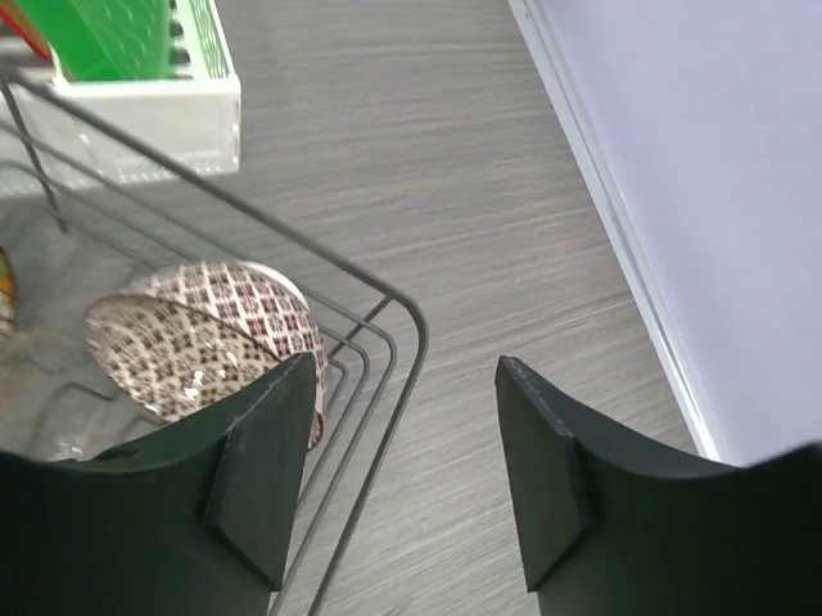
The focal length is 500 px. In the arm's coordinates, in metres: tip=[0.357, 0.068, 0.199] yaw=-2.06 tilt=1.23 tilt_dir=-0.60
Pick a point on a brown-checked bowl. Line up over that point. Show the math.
Brown-checked bowl: at (199, 335)
Going straight down, the gripper lands at: (322, 429)
Gap right in the picture ≈ -0.075 m
Gap up in the picture ≈ 0.043 m
Picture right, in the arm's axes = (cos(yaw), sin(yaw)) = (cos(-2.06), sin(-2.06)) = (-0.470, -0.883)
Picture up, in the arm's axes = (-sin(yaw), cos(yaw)) = (0.883, -0.470)
Move = gap right * picture right + gap up * picture up = -0.075 * (-0.470, -0.883) + 0.043 * (0.883, -0.470) = (0.073, 0.046) m
Target = tip + move = (0.357, 0.068) + (0.073, 0.046) = (0.430, 0.114) m
Distance to move = sqrt(0.073^2 + 0.046^2) = 0.086 m
Lined up before moving (within 0.02 m)? 0.086 >= 0.02, so no
